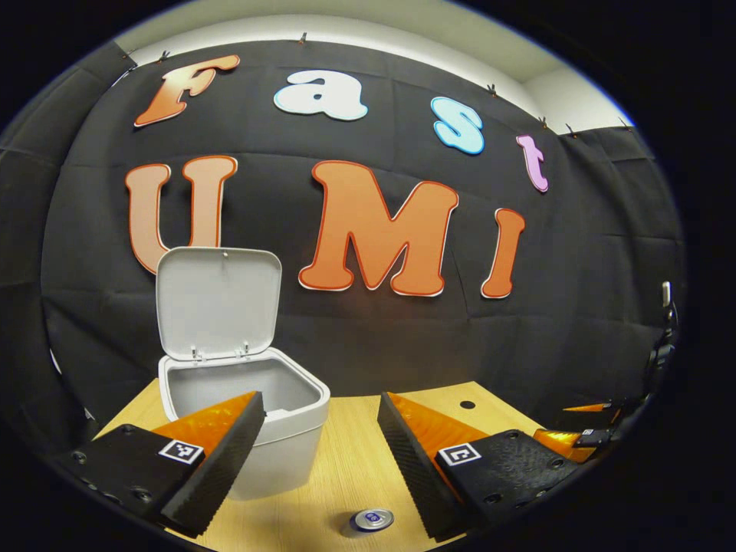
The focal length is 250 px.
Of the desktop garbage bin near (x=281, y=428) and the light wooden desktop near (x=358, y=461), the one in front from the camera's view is the desktop garbage bin.
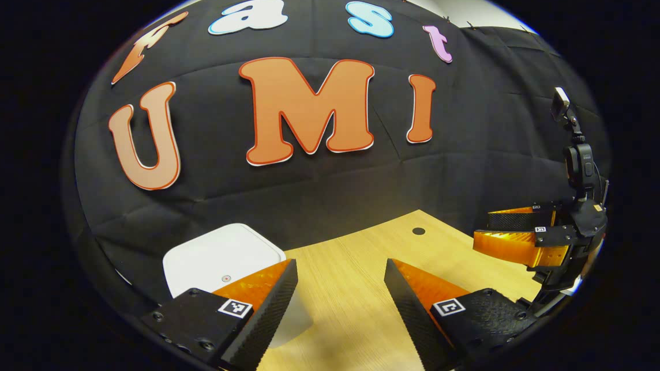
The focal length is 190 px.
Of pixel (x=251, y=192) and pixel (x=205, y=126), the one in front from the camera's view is pixel (x=205, y=126).
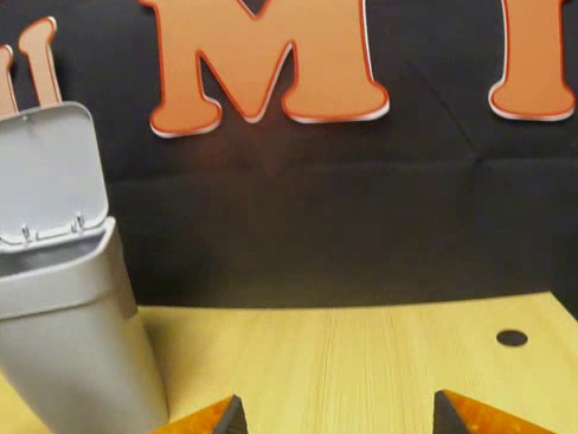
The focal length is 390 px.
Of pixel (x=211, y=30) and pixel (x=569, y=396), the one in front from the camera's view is pixel (x=569, y=396).
